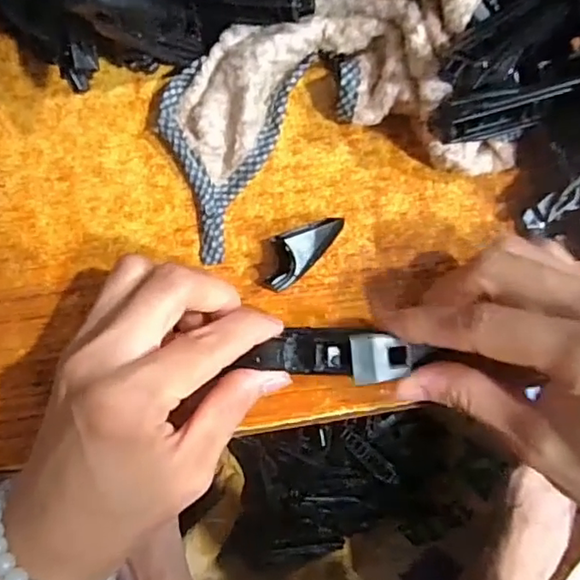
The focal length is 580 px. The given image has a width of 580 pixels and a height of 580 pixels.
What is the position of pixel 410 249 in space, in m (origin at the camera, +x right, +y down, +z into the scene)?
(0.051, -0.018, 0.254)

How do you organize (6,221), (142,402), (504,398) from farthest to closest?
(6,221) > (504,398) > (142,402)

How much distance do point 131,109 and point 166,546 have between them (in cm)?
38.1

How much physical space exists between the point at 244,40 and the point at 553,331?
162mm

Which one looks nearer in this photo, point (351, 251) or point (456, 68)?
point (456, 68)

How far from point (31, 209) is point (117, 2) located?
0.097 meters

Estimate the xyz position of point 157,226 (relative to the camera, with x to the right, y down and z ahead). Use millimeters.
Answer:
(-58, -27, 245)

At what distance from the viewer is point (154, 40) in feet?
0.712

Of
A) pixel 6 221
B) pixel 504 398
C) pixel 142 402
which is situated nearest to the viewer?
pixel 142 402

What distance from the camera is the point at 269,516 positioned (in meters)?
0.594

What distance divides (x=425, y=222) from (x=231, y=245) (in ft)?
0.280

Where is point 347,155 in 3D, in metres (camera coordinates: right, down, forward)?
(0.024, -0.059, 0.254)

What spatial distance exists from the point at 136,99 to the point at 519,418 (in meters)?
0.199

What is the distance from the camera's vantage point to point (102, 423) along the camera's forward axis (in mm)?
180

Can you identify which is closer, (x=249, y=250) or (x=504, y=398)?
(x=504, y=398)

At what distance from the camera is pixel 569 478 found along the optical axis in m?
0.199

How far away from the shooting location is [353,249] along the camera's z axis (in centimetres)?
25.2

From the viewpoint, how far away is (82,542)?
19.2 cm

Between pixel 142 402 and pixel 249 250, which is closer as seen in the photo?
pixel 142 402

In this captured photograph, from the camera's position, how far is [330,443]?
0.634 m

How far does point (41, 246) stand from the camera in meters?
0.239

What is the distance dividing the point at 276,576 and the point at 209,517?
8.4 cm

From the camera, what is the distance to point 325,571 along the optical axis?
55.9 cm
